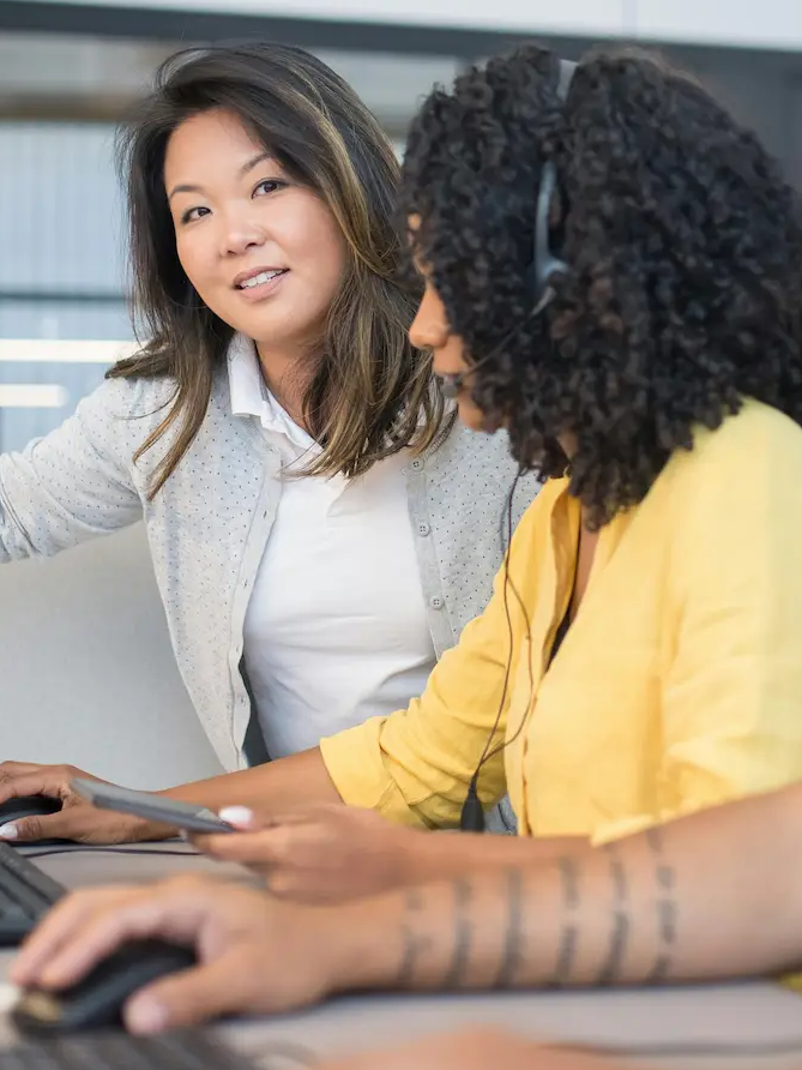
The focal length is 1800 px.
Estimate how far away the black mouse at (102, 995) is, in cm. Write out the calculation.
Edge pixels: (18, 1031), (193, 950)
Actual span ~ 8.6 cm
Span in pixels = sqrt((193 - 18)**2 + (1031 - 950)**2) = 193 px
Distance from the camera = focal length * actual span / span in pixels = 1800 * 8.6 / 193 = 80.2 cm
